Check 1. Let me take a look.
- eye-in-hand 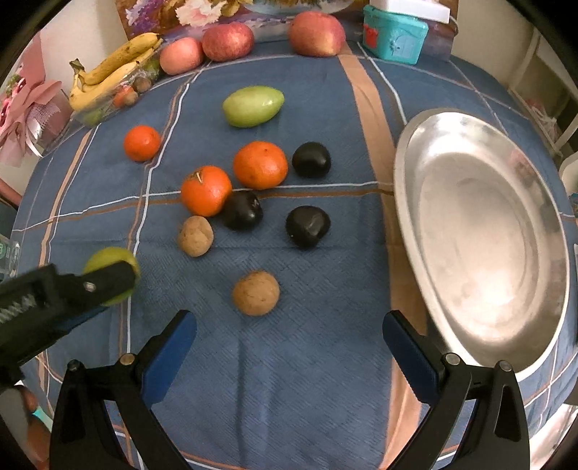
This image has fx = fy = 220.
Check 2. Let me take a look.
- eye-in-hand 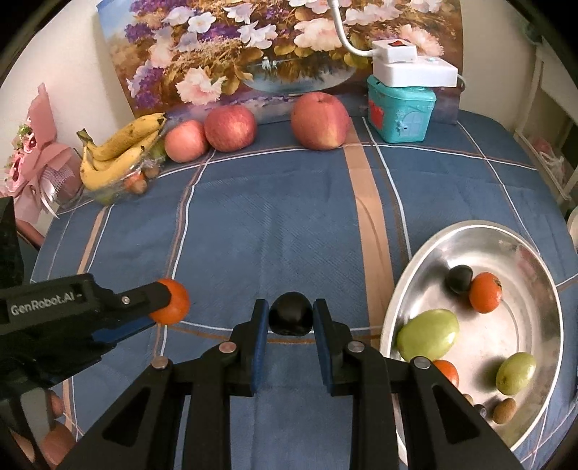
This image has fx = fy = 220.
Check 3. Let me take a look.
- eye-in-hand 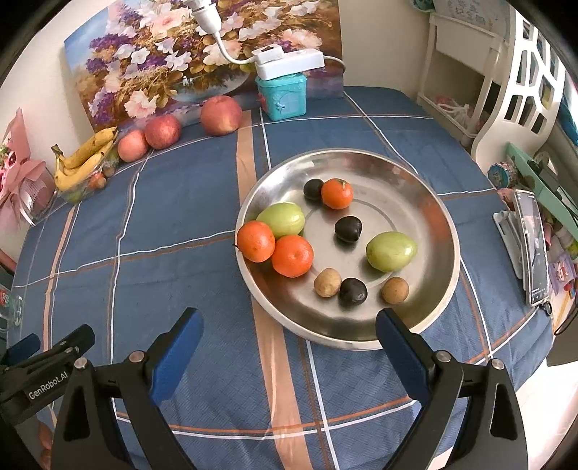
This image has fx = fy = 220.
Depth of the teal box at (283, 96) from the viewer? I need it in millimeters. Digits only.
318

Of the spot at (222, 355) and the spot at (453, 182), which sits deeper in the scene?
spot at (453, 182)

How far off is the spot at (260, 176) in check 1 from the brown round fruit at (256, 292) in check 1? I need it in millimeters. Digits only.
71

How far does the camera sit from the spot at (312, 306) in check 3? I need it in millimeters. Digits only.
200

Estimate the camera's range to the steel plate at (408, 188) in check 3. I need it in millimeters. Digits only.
238

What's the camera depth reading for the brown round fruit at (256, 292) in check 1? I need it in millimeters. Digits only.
114

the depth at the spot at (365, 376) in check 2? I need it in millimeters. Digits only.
60

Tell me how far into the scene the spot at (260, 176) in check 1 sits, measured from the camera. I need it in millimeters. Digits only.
135

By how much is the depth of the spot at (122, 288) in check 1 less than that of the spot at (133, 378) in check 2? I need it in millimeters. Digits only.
58

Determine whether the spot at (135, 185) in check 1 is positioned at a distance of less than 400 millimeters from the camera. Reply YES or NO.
YES

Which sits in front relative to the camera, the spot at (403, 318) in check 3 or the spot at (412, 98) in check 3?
spot at (403, 318) in check 3

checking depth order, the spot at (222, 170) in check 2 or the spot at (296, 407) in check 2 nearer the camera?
spot at (296, 407) in check 2

